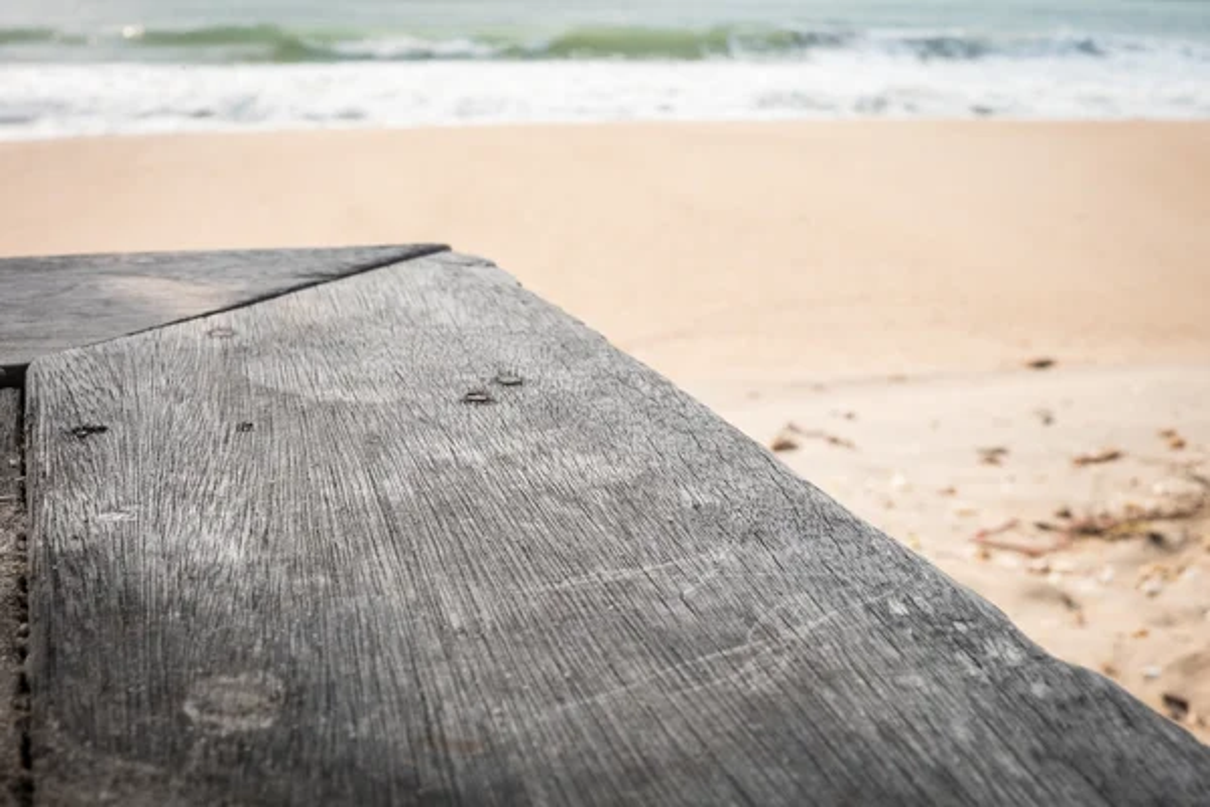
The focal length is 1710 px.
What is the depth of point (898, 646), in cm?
141.8
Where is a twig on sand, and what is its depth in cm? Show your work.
Position in the image: (1011, 545)
Edges: (973, 535), (1063, 547)
Span in the image = √((1063 − 973)² + (547 − 535)²) = 91 px
True span ≈ 15.0 cm
Distance = focal length × true span / span in the image = 1710 × 15.0 / 91 = 281.9 cm
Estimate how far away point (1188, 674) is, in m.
2.378
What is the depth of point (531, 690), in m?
1.391
